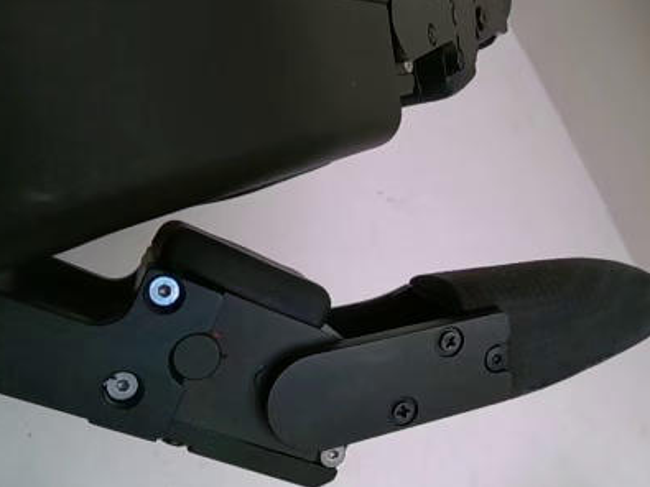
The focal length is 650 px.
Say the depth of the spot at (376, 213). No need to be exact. 275 millimeters
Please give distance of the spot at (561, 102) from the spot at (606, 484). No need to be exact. 287 millimeters
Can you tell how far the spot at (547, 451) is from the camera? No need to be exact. 301 millimeters
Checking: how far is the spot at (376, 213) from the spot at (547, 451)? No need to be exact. 144 millimeters
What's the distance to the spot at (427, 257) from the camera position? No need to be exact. 294 millimeters
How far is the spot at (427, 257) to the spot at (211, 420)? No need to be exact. 224 millimeters
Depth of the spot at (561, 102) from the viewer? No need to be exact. 494 millimeters
